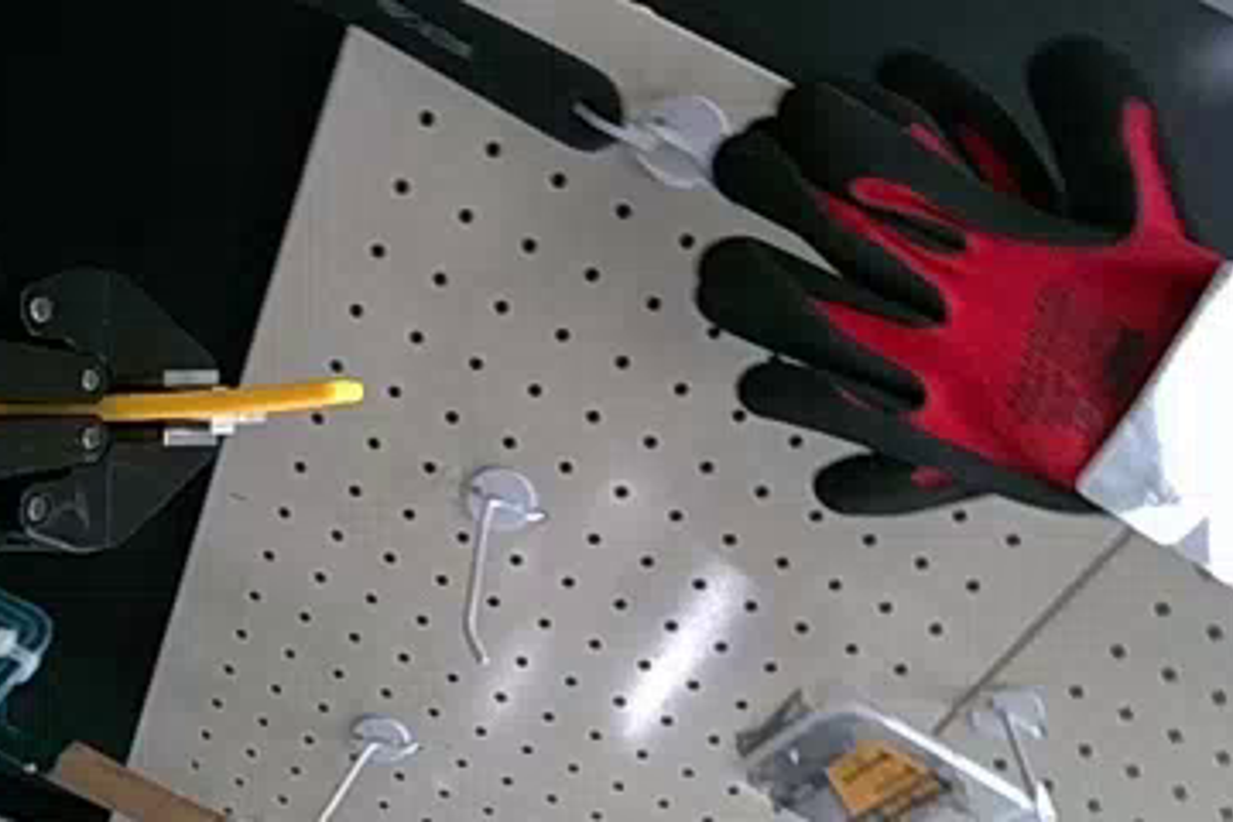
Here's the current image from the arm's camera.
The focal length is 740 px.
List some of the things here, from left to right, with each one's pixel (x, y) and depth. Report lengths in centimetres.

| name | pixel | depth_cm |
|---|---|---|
| metal hook | [381, 738] | 42.5 |
| metal hook | [505, 501] | 35.5 |
| metal hook | [1015, 714] | 37.9 |

